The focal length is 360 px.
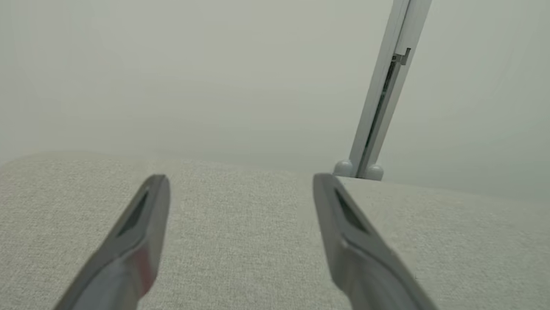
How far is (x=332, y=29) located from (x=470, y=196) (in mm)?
395

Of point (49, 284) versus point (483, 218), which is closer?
point (49, 284)

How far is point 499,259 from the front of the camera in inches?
14.20

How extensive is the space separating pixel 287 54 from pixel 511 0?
17.09 inches

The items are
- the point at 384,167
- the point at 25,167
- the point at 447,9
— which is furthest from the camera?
the point at 384,167

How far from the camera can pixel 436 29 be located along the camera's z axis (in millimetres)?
720

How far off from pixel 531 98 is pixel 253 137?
59.0cm

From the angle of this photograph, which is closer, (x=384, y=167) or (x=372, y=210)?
(x=372, y=210)

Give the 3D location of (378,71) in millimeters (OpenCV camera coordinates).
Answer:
(209, -170, 750)

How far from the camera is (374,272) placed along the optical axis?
7.3cm

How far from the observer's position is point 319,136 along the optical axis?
0.800m

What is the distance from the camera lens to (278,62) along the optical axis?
2.391ft

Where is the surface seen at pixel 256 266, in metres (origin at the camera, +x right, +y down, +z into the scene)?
(-0.016, 0.093, 0.300)

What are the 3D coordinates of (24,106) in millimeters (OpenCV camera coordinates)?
(-540, -105, 740)

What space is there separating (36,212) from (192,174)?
171 millimetres

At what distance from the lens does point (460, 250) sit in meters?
0.364

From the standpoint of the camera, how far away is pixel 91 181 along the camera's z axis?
38.9 cm

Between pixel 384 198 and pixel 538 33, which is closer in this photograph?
pixel 384 198

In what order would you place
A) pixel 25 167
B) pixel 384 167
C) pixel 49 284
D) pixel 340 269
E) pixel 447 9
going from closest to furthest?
pixel 340 269, pixel 49 284, pixel 25 167, pixel 447 9, pixel 384 167

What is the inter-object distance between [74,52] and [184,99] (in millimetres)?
237

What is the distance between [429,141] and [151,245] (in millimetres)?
823

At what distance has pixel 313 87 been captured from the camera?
2.474ft

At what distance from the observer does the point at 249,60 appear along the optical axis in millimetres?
724
